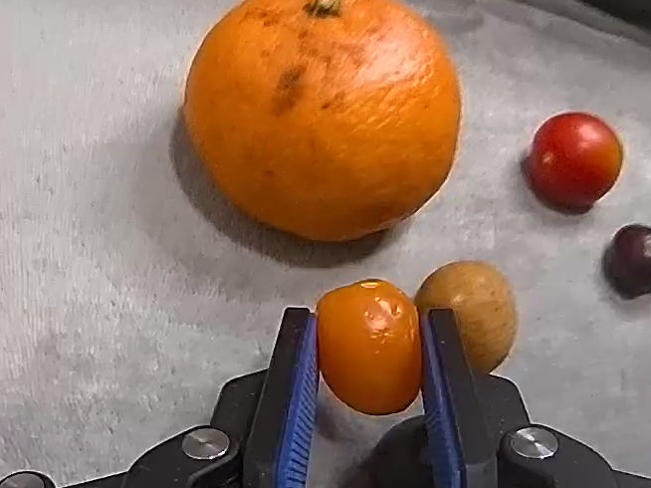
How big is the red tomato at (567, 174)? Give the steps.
Actual span ≈ 3.4 cm
Edges: (550, 209), (596, 117)
Apparent span = √((596 − 550)² + (209 − 117)²) = 103 px
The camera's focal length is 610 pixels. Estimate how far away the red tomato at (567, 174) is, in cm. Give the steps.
Depth = focal length × actual span ÷ apparent span = 610 × 3.4 ÷ 103 = 20.1 cm
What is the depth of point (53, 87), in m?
0.166
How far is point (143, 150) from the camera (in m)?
0.164
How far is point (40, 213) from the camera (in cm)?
14.1
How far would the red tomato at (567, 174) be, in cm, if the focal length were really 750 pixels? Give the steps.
Depth = focal length × actual span ÷ apparent span = 750 × 3.4 ÷ 103 = 24.8 cm
